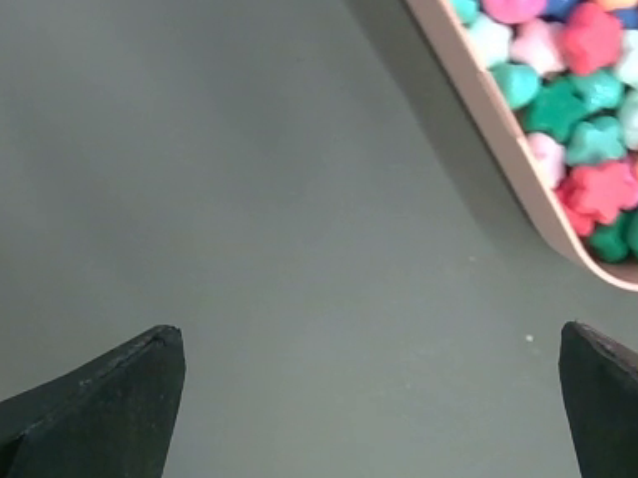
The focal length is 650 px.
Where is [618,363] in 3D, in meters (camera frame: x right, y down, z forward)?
(0.053, 0.022, 0.111)

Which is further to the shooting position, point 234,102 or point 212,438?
point 212,438

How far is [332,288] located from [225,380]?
0.057 meters

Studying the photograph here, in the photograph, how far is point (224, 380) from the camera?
26.5 cm

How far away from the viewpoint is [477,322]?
10.65 inches

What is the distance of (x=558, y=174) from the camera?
241 mm

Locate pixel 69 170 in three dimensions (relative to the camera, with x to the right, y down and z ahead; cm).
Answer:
(-9.0, -2.5, 24.3)

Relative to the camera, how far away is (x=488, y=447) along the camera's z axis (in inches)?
11.15

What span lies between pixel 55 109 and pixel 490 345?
19.3 centimetres

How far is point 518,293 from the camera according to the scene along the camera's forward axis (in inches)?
10.61

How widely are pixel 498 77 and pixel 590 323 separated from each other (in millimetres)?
119

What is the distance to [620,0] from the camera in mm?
221

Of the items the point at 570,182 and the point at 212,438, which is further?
the point at 212,438

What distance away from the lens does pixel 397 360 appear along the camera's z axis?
0.887 feet

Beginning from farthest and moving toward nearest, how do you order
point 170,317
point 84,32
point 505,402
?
point 505,402, point 170,317, point 84,32

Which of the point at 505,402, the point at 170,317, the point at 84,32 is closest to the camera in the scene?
the point at 84,32

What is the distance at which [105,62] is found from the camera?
23.7cm

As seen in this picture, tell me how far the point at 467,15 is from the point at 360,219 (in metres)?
0.084

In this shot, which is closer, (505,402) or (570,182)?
(570,182)

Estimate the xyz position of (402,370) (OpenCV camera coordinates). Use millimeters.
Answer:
(35, 56, 271)

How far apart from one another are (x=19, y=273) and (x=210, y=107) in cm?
9.5

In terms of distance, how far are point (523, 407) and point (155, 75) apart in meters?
0.204

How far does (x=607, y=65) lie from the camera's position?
23.2 centimetres
